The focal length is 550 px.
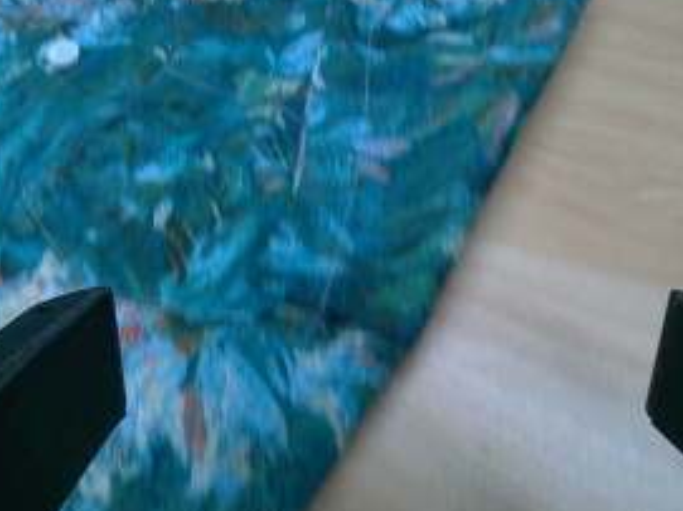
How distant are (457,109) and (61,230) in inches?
5.17

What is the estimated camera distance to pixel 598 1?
0.228 meters

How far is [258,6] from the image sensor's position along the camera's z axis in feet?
0.774

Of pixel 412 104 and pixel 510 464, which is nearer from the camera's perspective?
pixel 510 464

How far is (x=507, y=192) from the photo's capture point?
174 millimetres

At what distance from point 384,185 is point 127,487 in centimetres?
10.8

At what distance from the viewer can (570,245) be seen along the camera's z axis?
0.161 meters

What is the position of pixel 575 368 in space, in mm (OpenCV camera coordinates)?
(60, 29, 140)

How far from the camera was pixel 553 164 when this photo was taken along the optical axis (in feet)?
0.588

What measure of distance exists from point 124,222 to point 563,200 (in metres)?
0.137

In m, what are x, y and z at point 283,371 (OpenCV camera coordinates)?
(-0.014, 0.028, 0.130)

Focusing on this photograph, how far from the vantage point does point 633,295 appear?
0.151 metres

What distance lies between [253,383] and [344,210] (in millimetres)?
63

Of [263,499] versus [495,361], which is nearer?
[263,499]

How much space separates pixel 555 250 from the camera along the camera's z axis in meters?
0.160

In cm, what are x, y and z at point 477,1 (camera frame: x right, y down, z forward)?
(5.2, -9.7, 21.2)

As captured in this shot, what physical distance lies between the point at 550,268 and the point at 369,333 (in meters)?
0.059

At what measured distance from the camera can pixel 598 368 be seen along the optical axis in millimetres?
140

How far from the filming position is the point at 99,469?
0.404 ft

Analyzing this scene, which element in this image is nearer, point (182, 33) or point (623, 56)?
point (623, 56)

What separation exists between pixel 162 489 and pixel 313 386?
40 mm

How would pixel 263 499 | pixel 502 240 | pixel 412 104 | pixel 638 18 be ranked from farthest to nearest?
pixel 638 18 > pixel 412 104 > pixel 502 240 > pixel 263 499

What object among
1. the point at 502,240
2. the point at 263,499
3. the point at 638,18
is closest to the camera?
the point at 263,499
